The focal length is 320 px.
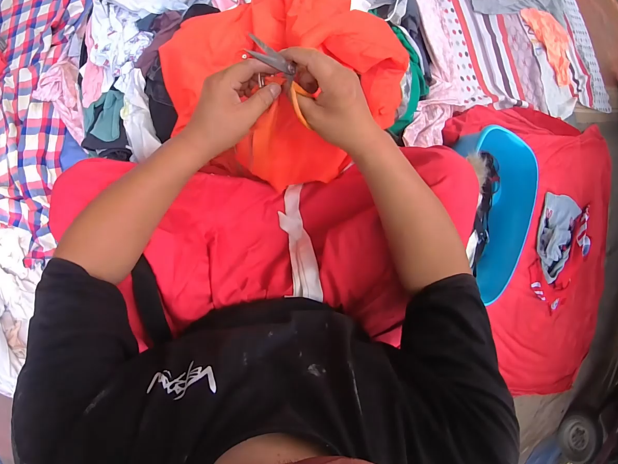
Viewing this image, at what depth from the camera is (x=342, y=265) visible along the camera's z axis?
0.488 m

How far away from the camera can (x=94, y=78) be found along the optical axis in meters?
0.653

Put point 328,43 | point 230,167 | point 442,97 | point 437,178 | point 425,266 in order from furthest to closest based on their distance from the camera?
point 442,97, point 230,167, point 328,43, point 437,178, point 425,266

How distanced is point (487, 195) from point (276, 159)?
72.2cm

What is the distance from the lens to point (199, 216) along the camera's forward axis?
1.688 ft

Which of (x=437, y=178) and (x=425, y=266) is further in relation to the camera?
(x=437, y=178)

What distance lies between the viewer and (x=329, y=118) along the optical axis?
1.137ft

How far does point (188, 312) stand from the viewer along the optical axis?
43.0 centimetres

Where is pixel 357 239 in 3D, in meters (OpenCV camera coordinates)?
(0.074, 0.012, 0.487)

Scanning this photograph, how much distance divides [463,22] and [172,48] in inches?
38.21

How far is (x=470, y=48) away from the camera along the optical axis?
87.1cm

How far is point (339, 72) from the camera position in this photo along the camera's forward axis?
1.015ft

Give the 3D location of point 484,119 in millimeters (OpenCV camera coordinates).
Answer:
(595, -328, 883)

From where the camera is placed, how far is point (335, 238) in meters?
0.495

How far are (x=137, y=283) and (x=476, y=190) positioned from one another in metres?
0.511

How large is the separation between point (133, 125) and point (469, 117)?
0.939 meters

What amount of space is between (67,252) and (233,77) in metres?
0.288

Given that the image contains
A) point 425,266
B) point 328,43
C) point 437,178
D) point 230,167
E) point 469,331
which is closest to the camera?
point 469,331

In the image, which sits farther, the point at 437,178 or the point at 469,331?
the point at 437,178

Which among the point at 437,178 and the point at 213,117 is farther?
the point at 437,178

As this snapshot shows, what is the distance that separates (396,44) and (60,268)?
652 mm

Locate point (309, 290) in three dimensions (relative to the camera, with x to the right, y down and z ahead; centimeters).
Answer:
(0.3, 8.8, 48.2)

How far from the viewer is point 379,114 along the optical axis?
2.054ft
